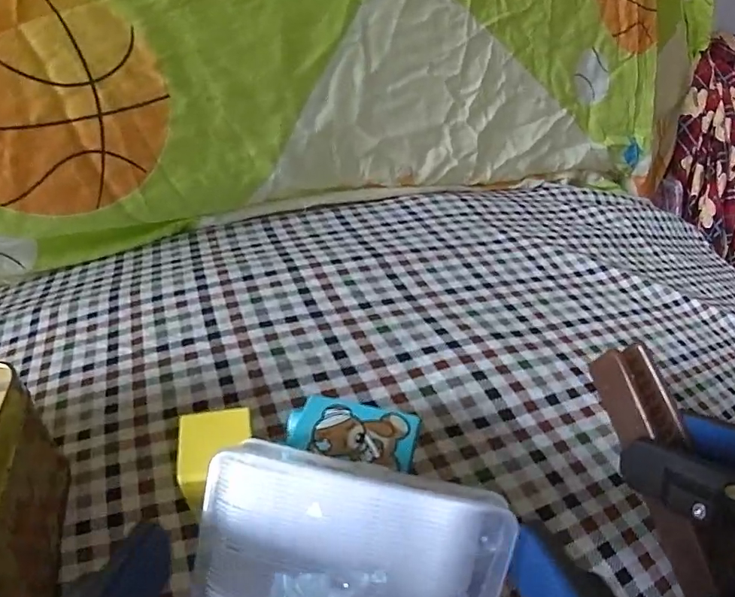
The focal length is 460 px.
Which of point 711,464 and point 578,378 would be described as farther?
point 578,378

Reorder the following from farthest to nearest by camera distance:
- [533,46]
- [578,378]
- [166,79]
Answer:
[533,46], [166,79], [578,378]

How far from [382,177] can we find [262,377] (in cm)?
22.4

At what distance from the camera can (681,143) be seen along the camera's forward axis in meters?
0.564

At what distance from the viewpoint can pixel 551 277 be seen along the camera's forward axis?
301 mm

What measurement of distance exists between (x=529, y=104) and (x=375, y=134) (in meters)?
0.166

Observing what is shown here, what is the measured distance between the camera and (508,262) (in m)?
0.309

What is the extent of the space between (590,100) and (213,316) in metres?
0.439

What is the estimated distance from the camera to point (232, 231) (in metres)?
0.329

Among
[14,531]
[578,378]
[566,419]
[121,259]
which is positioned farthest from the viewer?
[121,259]

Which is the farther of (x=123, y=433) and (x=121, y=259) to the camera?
(x=121, y=259)

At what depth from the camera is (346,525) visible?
0.320 feet

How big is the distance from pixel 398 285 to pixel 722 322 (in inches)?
10.15

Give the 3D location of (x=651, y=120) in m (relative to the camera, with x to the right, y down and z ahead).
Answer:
(0.344, -0.239, 0.461)

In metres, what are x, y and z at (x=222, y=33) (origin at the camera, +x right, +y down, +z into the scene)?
(-0.084, -0.172, 0.245)

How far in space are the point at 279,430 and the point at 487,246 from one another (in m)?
0.213

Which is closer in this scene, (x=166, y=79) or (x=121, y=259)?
(x=166, y=79)

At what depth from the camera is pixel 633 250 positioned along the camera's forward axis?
0.363 metres

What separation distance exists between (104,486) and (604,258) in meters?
0.367

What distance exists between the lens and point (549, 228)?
0.365 meters

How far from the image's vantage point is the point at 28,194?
223mm

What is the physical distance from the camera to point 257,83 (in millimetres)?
274

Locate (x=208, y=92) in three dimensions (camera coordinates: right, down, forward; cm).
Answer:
(-9.6, -13.6, 26.0)
